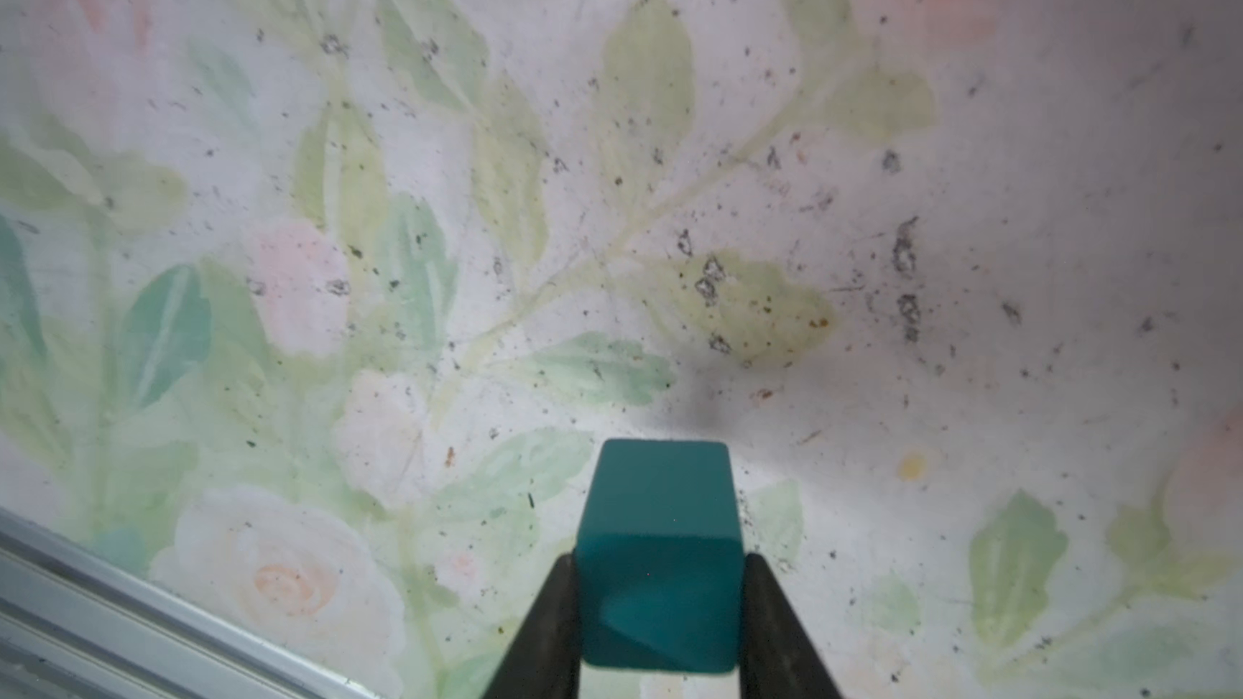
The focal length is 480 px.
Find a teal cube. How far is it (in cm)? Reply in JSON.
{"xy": [657, 552], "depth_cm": 8.4}
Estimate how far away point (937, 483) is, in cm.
14.3
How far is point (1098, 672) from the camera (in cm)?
15.4
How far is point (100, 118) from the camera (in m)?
0.14
